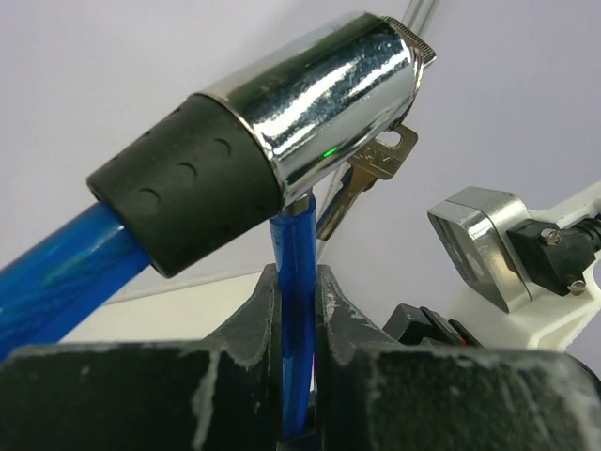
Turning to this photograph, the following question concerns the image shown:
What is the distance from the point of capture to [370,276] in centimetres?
77.8

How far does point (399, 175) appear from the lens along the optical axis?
0.70 m

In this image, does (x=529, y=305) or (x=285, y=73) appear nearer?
(x=285, y=73)

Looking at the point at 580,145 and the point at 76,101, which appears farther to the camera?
the point at 580,145

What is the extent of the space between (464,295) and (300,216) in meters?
0.09

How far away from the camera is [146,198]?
0.07 m

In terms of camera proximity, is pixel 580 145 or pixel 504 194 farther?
pixel 580 145

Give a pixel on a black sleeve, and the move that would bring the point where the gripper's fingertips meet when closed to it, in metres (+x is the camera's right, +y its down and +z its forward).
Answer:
(188, 183), offset (-0.020, -0.027, -0.080)

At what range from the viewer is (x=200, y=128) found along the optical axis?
7.3cm

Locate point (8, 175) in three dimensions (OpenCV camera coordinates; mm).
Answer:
(-357, -59, 435)

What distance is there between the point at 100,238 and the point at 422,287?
0.67 meters

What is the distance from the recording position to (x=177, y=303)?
683 millimetres

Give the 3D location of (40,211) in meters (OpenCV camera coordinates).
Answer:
(-0.353, -0.017, 0.482)

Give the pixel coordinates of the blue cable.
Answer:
(298, 244)

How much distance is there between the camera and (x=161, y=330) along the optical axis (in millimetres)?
627

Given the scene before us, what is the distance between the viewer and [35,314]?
0.213 ft

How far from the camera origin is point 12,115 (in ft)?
1.32

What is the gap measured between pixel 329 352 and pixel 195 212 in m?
0.04

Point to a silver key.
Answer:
(374,170)

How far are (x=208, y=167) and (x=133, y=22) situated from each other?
0.45 metres
